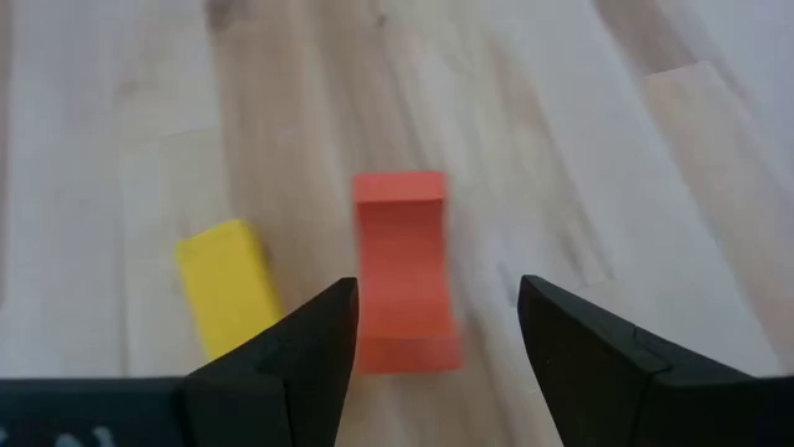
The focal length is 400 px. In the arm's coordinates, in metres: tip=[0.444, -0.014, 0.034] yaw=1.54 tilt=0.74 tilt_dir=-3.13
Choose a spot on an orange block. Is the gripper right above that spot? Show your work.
Orange block: at (410, 340)
Spot straight below the gripper: (436, 310)
Error right in the picture ≈ -0.010 m
Error up in the picture ≈ -0.009 m
Picture right, in the arm's axes = (cos(yaw), sin(yaw)) = (cos(1.54), sin(1.54)) = (0.031, 1.000)
Picture up, in the arm's axes = (-sin(yaw), cos(yaw)) = (-1.000, 0.031)
Move = error right · picture right + error up · picture up = -0.010 · (0.031, 1.000) + (-0.009) · (-1.000, 0.031) = (0.009, -0.010) m
Target = tip + move = (0.444, -0.014) + (0.009, -0.010) = (0.453, -0.024) m
Distance to move = √(0.009² + (-0.010)²) = 0.013 m
Lined up (within 0.02 m)? 0.013 < 0.02, so yes
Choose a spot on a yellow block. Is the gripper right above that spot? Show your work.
Yellow block: at (227, 279)
Spot straight below the gripper: (436, 310)
Error right in the picture ≈ -0.069 m
Error up in the picture ≈ 0.009 m
Picture right, in the arm's axes = (cos(yaw), sin(yaw)) = (cos(1.54), sin(1.54)) = (0.031, 1.000)
Picture up, in the arm's axes = (-sin(yaw), cos(yaw)) = (-1.000, 0.031)
Move = error right · picture right + error up · picture up = -0.069 · (0.031, 1.000) + 0.009 · (-1.000, 0.031) = (-0.011, -0.069) m
Target = tip + move = (0.444, -0.014) + (-0.011, -0.069) = (0.433, -0.083) m
Distance to move = √((-0.011)² + (-0.069)²) = 0.070 m
Lined up (within 0.02 m)? 0.070 ≥ 0.02, so no
